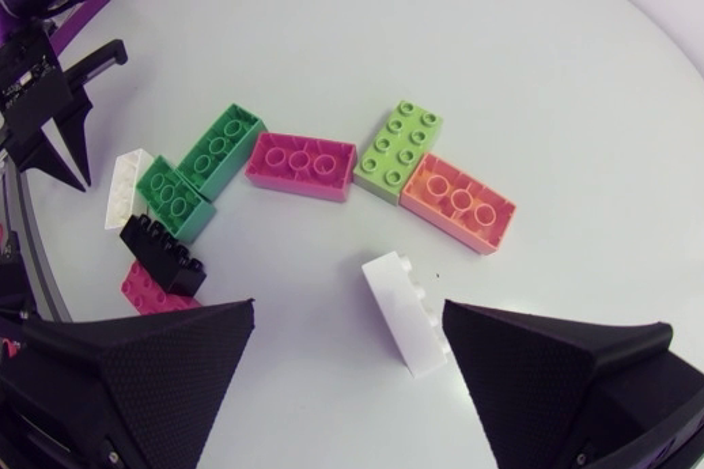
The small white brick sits 15 cm from the camera.
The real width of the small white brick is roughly 2 cm.
